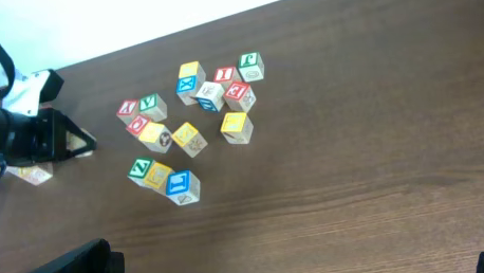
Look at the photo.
Query: The blue-faced cube seen at (182,180) width?
Result: Measured across, the blue-faced cube seen at (182,180) comes to 40 millimeters.
Query: I'd like the distance from the camera to the blue-faced cube seen at (182,180).
Result: The range from the camera to the blue-faced cube seen at (182,180) is 422 millimeters.
